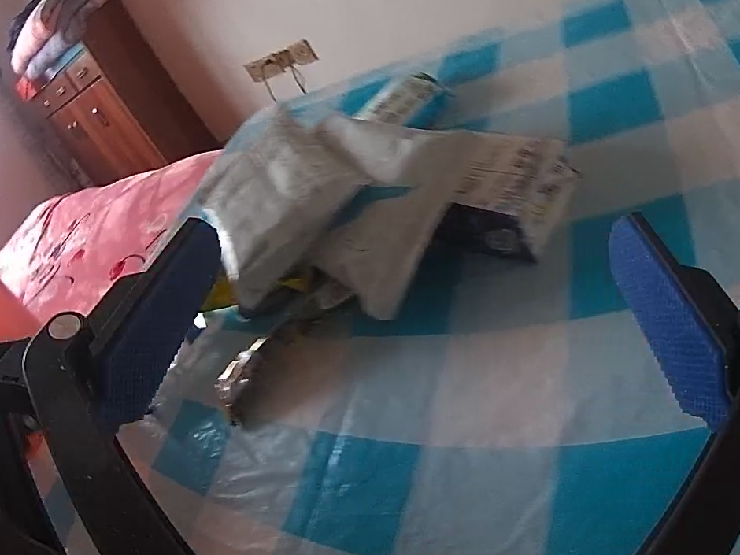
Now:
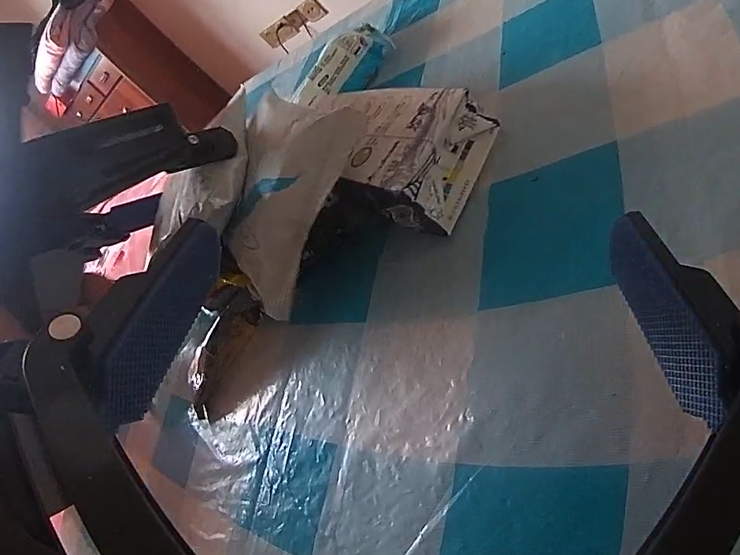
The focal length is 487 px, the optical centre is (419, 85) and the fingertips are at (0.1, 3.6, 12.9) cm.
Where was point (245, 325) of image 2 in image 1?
[297, 333]
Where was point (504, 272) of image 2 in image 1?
[592, 290]
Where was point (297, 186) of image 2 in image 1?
[415, 196]
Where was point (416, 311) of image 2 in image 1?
[505, 321]
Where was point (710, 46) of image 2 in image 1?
out of view
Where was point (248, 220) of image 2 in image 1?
[355, 222]
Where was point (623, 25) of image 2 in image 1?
[680, 107]
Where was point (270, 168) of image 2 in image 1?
[384, 176]
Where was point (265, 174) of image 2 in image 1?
[378, 180]
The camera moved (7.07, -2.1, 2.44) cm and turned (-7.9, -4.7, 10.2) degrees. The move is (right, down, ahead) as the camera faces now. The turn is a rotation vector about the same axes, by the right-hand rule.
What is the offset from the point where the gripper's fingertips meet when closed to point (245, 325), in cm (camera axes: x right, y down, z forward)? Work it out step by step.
In image 1: (297, 333)
Lens distortion: too large to triangulate
Estimated depth ≈ 23.4 cm
Right of the camera ≈ -9.7 cm
Down from the camera ≈ 13.3 cm
From the fingertips = (right, down, depth) - fingertips = (-9.7, 13.3, 23.4) - (0.1, 3.6, 12.9) = (-9.8, 9.7, 10.5) cm
Between the fingers? no
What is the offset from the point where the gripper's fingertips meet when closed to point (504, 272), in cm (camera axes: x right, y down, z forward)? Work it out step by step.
In image 1: (592, 290)
Lens distortion: too large to triangulate
Estimated depth ≈ 16.3 cm
Right of the camera ≈ 3.0 cm
Down from the camera ≈ 6.7 cm
From the fingertips = (right, down, depth) - fingertips = (3.0, 6.7, 16.3) - (0.1, 3.6, 12.9) = (2.9, 3.1, 3.4) cm
Between the fingers? no
